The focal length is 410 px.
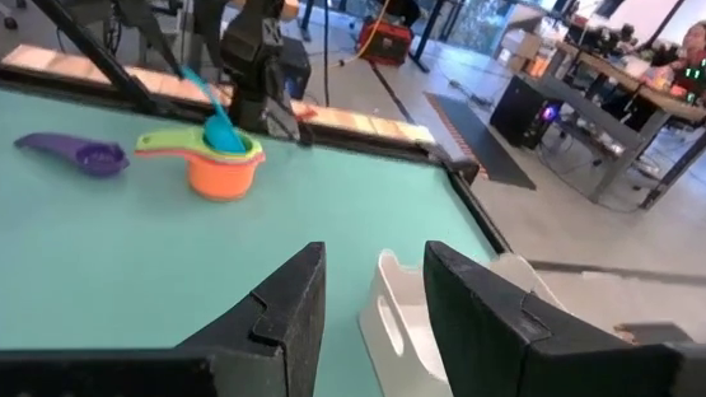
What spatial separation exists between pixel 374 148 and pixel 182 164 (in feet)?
1.107

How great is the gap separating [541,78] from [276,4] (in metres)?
3.484

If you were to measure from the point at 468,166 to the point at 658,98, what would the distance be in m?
2.667

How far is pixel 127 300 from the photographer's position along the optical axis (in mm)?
368

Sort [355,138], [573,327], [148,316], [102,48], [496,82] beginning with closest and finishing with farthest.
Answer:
[573,327] < [148,316] < [102,48] < [355,138] < [496,82]

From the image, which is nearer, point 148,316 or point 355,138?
point 148,316

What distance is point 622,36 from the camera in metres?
3.347

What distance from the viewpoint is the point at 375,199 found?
62.6cm

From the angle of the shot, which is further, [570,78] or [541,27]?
[541,27]

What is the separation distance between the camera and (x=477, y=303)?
0.074m

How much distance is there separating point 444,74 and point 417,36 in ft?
1.756

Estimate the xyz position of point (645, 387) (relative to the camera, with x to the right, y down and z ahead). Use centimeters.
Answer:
(2.8, 1.8, 4.0)

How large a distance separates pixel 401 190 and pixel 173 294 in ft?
1.266

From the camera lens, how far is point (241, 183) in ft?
1.683

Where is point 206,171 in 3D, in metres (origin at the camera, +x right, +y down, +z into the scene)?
(-0.172, -0.032, 0.485)

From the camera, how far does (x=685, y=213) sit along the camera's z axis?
343.3 cm

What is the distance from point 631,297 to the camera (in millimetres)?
2225

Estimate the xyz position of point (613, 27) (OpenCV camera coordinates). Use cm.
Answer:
(224.1, -147.3, 357.4)

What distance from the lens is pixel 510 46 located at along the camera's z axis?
5.240m

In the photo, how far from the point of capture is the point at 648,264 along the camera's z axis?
2.557 metres

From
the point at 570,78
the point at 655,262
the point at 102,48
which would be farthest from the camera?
the point at 570,78

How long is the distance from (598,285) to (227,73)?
7.442 ft

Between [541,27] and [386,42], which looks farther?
[541,27]
